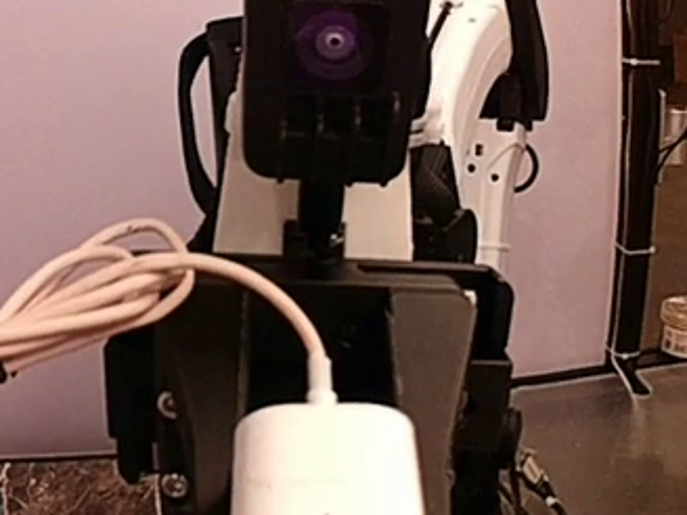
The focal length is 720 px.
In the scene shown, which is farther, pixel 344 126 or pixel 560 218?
pixel 560 218

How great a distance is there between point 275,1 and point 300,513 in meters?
0.094

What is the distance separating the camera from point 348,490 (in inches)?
3.51

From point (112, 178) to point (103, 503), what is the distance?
0.320 meters

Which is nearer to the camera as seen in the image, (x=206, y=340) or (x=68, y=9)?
(x=206, y=340)

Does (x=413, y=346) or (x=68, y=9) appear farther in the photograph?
(x=68, y=9)

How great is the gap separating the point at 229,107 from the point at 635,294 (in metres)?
0.661

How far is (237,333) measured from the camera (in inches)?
5.58

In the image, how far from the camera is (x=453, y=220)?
0.302 meters

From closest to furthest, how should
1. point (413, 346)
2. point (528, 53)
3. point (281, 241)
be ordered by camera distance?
point (413, 346) < point (281, 241) < point (528, 53)

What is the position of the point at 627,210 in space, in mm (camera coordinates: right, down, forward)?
(308, -52, 739)

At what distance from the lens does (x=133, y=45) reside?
64.7cm

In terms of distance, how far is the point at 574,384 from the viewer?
791 millimetres

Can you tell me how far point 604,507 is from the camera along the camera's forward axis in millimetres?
587

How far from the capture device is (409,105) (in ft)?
0.482

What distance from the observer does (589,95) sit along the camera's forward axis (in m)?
0.707

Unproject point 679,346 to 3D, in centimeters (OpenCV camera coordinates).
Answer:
(41.3, 10.5, 81.2)

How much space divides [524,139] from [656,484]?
1.150 ft

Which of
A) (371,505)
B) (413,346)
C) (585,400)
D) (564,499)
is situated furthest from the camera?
(585,400)

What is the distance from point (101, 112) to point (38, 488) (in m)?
0.384

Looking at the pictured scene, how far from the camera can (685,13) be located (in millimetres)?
673

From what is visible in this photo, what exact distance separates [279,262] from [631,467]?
1.918 ft

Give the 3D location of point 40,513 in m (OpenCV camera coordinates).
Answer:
(-0.288, 0.247, 0.617)
